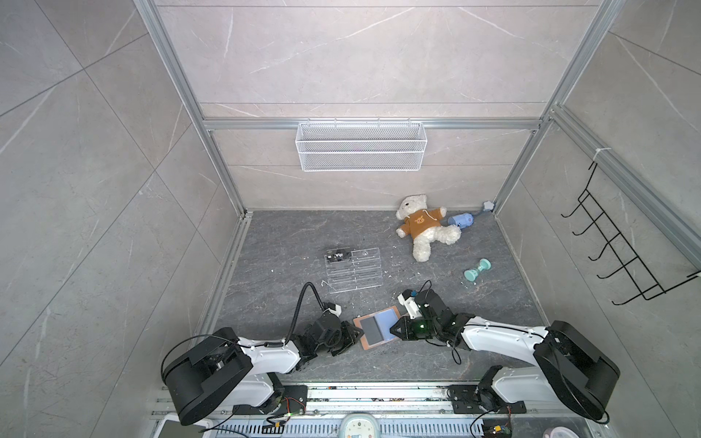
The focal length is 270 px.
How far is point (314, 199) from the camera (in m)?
1.23
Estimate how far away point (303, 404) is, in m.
0.74
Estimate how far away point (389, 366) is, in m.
0.81
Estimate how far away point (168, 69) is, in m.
0.79
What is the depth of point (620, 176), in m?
0.66
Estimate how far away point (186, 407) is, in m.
0.41
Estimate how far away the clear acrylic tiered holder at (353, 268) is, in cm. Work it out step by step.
Edge pixels: (351, 248), (355, 289)
Actual size: about 15.1 cm
Size in the image = sqrt((355 - 351)^2 + (289 - 248)^2) = 41 px
Distance = focal length * actual size / size in the image = 270 * 15.1 / 41 = 99.4 cm
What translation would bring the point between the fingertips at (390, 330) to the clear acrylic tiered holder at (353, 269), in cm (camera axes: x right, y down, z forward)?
-12.0, -18.2, 11.3
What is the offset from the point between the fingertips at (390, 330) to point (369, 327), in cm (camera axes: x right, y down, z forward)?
-6.8, -0.2, 2.3
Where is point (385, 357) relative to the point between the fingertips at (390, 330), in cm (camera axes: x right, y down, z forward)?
-2.1, 7.4, -2.5
